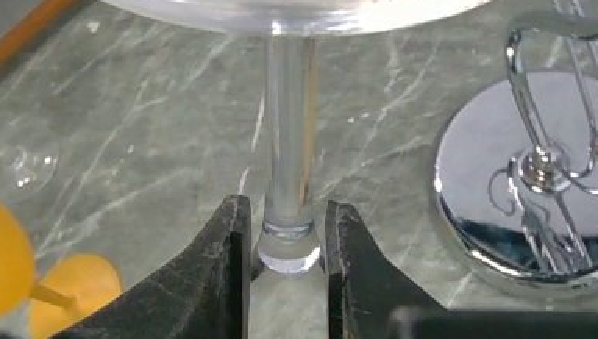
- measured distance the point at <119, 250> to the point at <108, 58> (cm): 17.2
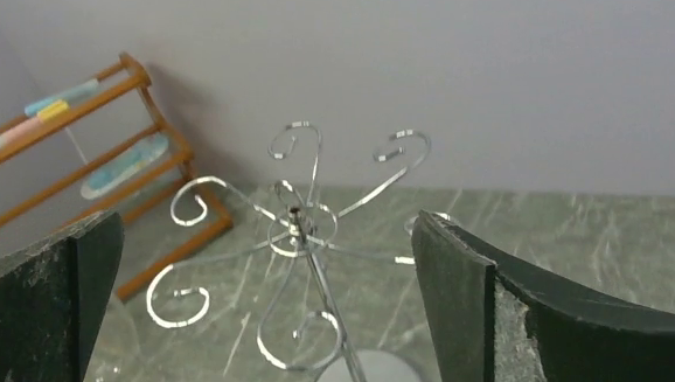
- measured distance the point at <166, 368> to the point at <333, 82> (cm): 47.9
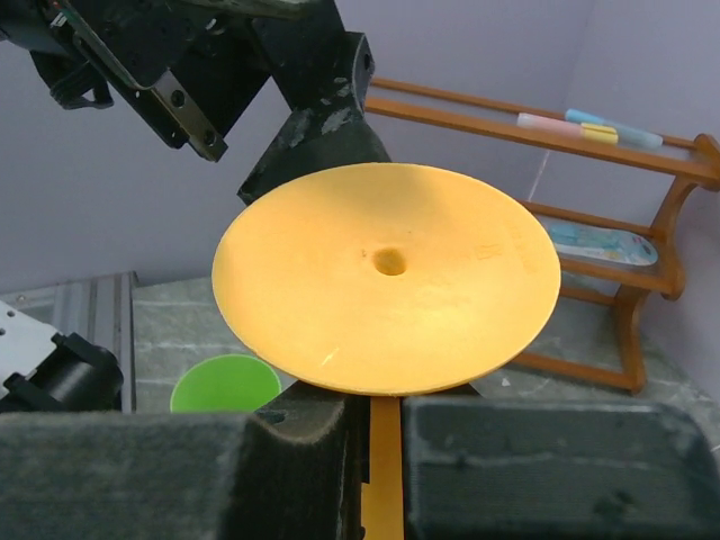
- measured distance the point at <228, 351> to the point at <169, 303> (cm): 12.9
